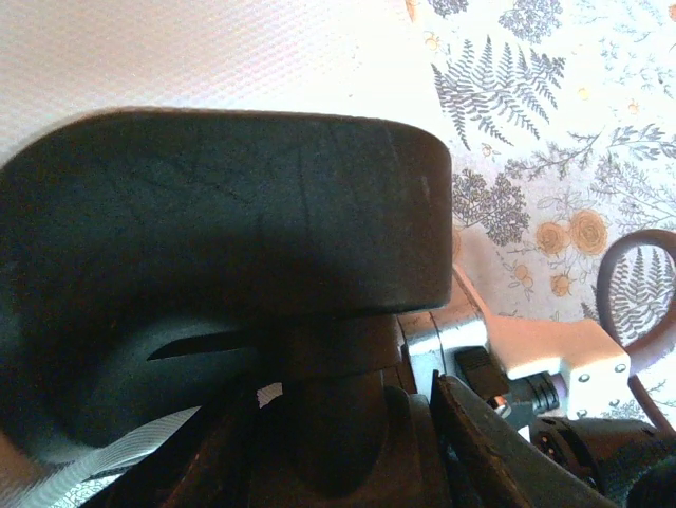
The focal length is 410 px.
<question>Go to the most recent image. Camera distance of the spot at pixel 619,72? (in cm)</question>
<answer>39.1</answer>
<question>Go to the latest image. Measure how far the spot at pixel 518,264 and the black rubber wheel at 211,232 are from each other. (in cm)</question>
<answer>31.7</answer>
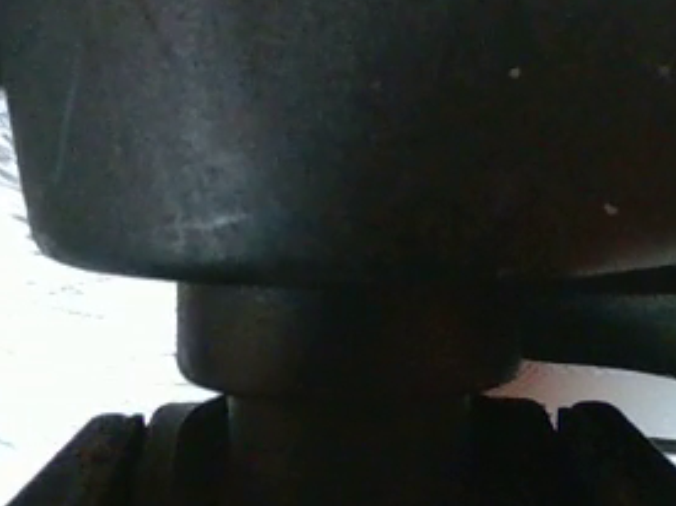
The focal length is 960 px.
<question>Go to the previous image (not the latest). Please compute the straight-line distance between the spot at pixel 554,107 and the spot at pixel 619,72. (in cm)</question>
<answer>9.2</answer>
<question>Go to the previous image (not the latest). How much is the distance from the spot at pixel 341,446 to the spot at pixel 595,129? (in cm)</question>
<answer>40.8</answer>
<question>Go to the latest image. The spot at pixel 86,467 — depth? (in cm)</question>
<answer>8.0</answer>
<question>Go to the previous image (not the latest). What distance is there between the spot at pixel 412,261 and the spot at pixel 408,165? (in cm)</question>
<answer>1.7</answer>
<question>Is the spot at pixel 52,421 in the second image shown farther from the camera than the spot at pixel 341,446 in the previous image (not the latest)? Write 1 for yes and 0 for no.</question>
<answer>1</answer>
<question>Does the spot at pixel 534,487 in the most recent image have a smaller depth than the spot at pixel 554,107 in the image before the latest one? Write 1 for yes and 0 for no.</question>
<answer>1</answer>
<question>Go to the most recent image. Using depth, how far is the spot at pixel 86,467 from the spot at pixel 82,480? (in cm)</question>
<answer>0.2</answer>
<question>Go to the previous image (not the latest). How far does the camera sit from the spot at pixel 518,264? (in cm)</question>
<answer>33.2</answer>
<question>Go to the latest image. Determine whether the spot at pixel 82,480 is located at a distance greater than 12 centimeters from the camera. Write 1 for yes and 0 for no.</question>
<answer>0</answer>
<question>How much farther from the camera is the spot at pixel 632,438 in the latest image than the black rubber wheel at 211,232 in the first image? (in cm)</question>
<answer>2.3</answer>
